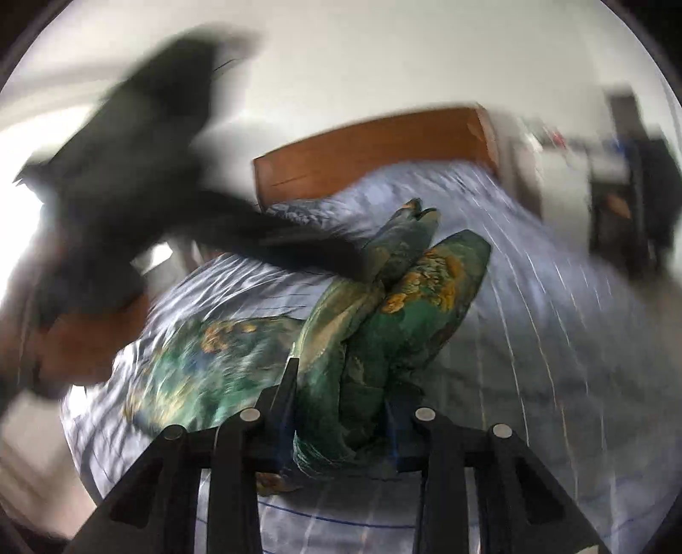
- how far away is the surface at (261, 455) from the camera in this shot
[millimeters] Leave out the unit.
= 65
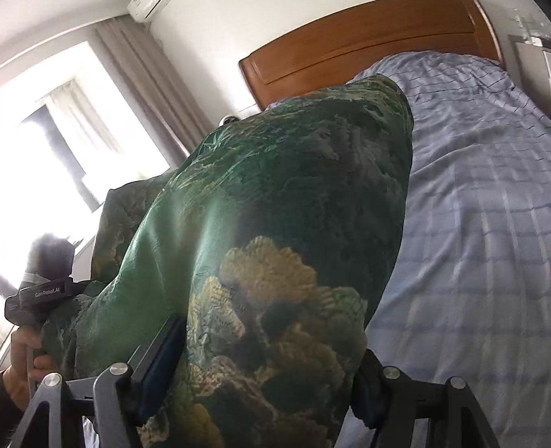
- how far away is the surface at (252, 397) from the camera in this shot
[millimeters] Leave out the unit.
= 61
